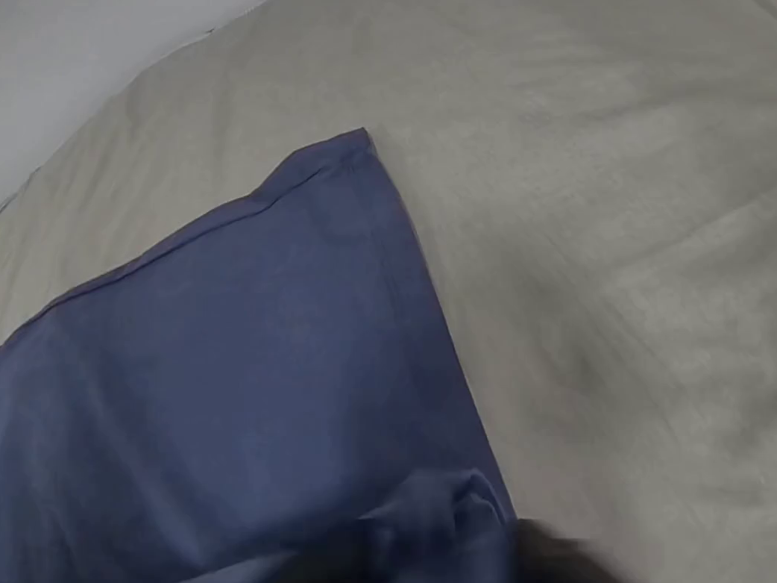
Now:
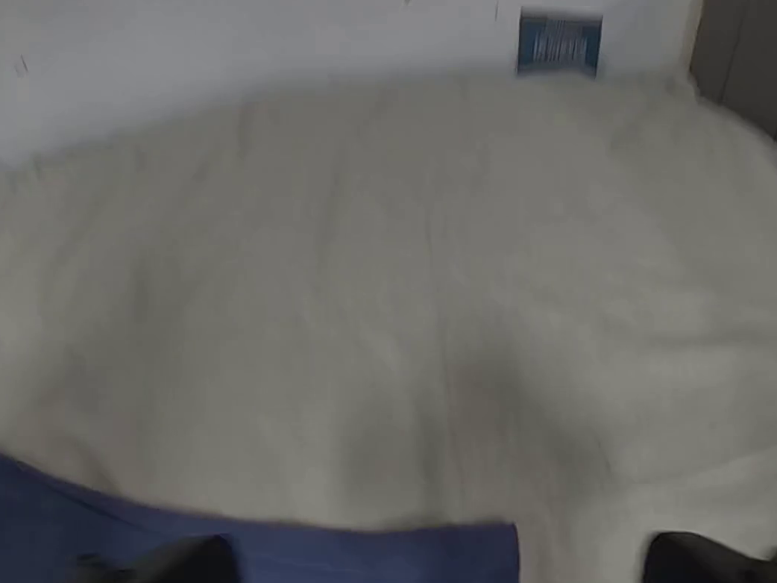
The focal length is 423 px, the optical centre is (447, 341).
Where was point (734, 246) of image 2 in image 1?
[653, 19]
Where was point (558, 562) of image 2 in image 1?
[541, 384]
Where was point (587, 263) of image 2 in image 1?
[489, 73]
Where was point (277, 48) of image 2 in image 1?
[147, 28]
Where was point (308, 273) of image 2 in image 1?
[208, 194]
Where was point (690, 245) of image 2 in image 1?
[602, 27]
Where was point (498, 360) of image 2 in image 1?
[412, 191]
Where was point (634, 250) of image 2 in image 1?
[539, 47]
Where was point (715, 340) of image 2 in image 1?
[657, 103]
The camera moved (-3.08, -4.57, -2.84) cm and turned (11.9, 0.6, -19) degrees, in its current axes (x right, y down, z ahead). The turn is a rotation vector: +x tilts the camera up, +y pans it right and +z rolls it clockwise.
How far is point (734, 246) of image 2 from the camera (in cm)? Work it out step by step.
Same point in image 1: (653, 19)
Lens distortion: too large to triangulate
Estimated depth ≈ 30.0 cm
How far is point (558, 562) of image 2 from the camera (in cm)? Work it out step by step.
Same point in image 1: (541, 384)
Lens distortion: too large to triangulate
Estimated depth ≈ 17.6 cm
